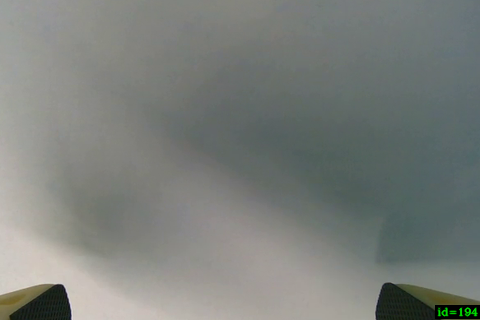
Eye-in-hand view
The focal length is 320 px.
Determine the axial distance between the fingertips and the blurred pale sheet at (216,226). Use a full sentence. The remaining forward travel before the fingers are even with the blurred pale sheet at (216,226) is 0.017 meters.
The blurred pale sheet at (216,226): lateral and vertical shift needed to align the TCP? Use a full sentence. Depth aside, aligning with the blurred pale sheet at (216,226) needs a move of 0.002 meters to the left and 0.014 meters up.
